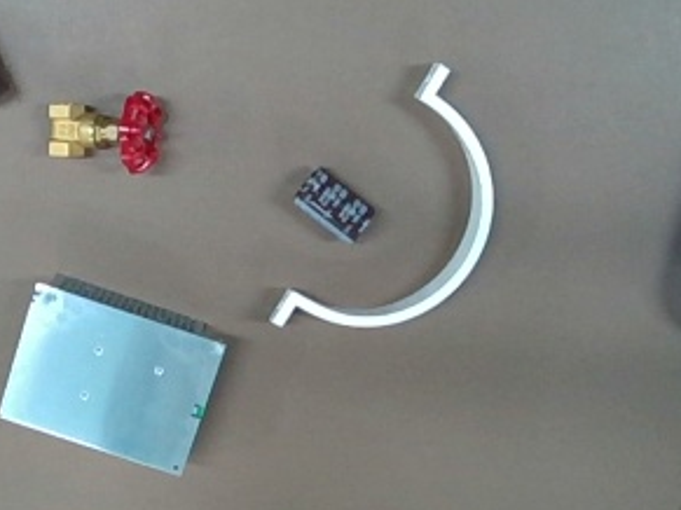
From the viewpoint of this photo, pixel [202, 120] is 0.594 m away.
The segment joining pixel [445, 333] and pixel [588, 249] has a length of 0.109 m.
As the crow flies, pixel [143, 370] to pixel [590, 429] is 0.313 m.
